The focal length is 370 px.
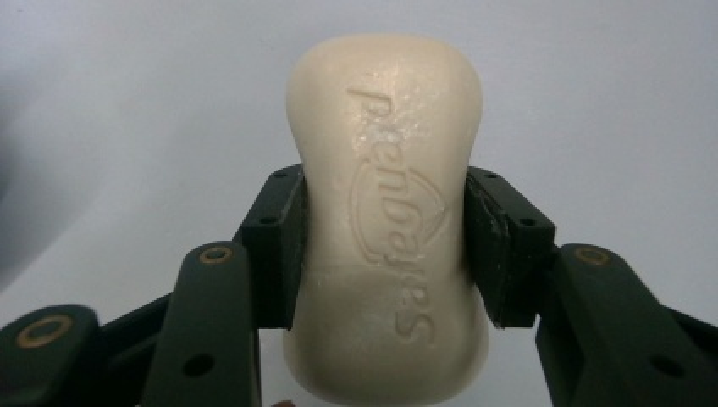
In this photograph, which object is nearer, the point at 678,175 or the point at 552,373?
the point at 552,373

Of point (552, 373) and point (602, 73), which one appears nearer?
point (552, 373)

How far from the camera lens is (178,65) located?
0.543ft

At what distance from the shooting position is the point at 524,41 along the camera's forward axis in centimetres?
17.9

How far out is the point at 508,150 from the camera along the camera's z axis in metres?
0.173

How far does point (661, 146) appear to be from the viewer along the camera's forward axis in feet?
0.586

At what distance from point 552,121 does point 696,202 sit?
0.266 feet

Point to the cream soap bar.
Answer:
(385, 223)

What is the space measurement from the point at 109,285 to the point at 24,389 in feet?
0.410

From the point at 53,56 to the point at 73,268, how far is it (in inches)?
3.70

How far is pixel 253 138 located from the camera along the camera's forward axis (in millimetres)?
165

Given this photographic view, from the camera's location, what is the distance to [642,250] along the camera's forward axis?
17.3cm

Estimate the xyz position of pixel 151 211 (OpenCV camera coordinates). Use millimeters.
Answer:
(-90, 3, 159)

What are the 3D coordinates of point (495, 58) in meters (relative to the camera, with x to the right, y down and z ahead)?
(0.066, -0.070, 0.177)

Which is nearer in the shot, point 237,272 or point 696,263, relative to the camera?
point 237,272

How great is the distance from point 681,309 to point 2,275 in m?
0.302

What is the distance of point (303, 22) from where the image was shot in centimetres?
17.2

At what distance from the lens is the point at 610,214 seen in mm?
174
